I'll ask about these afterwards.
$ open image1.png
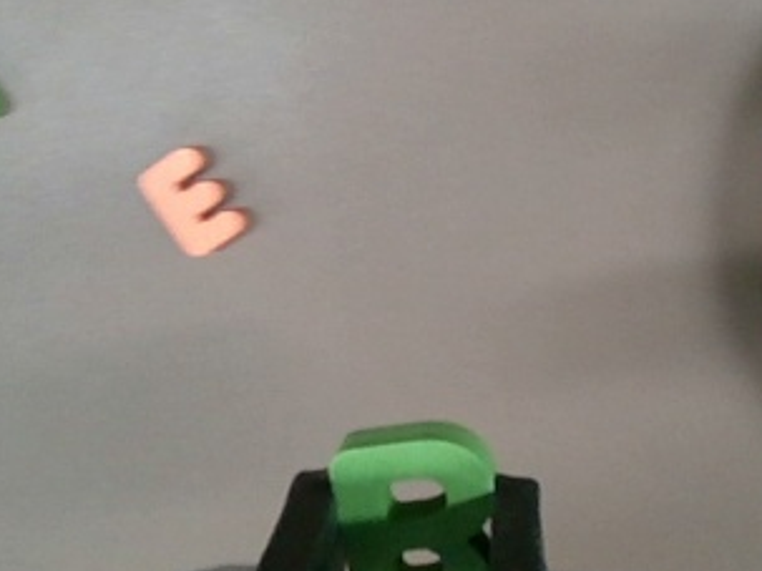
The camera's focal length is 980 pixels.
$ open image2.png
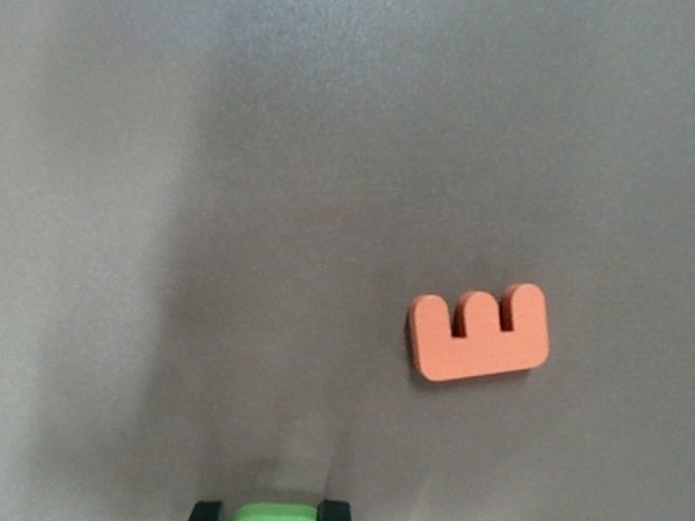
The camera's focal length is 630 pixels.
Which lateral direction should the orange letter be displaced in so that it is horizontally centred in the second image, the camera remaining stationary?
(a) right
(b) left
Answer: (b)
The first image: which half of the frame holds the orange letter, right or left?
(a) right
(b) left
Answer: (b)
